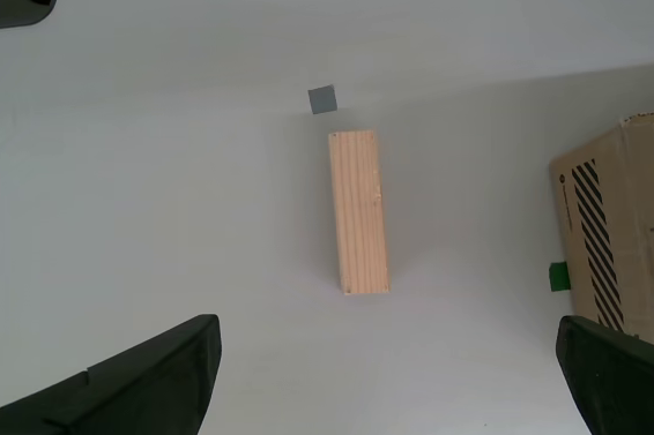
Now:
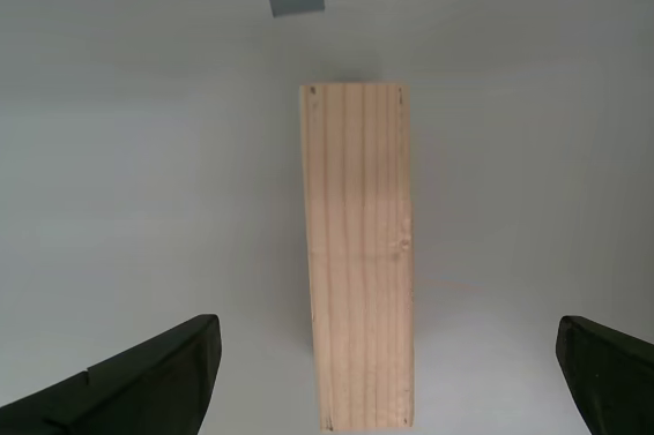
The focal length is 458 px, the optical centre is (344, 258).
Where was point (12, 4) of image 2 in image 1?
[192, 116]
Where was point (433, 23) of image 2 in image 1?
[390, 113]
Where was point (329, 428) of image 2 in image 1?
[348, 291]
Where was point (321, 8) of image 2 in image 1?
[336, 109]
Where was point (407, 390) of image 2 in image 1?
[385, 270]
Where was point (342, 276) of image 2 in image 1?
[350, 213]
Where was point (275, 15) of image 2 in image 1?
[314, 113]
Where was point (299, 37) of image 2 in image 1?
[326, 122]
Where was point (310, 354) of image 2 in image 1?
[336, 287]
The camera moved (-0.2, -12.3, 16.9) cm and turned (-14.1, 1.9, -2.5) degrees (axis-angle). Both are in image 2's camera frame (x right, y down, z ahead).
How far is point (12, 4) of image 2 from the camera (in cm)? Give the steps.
Same point in image 1: (192, 116)
Lens distortion: small
Without the rotation = (192, 116) rotated by (14.1, -1.9, 2.5) degrees = (165, -32)
Shift in x = 165 - 12 = 153 px
Pixels from centre = 165 - 344 = -179 px
Depth = (focal length * move right - pixels from centre * move ahead) / shift = (458 * (-0.2) - (-179) * 16.9) / 153 = (-91.6 - (-3025.1)) / 153 = 2933.5 / 153 = 19.2 cm
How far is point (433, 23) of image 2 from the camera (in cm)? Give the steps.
Same point in image 1: (390, 113)
Lens distortion: small
Without the rotation = (390, 113) rotated by (14.1, -1.9, 2.5) degrees = (389, -22)
Shift in y = -22 - 23 = -45 px
Pixels from centre = -22 - 258 = -280 px
Depth = (focal length * move down - pixels from centre * move ahead) / shift = (458 * (-12.3) - (-280) * 16.9) / (-45) = (-5633.4 - (-4732)) / (-45) = -901.4 / (-45) = 20.0 cm
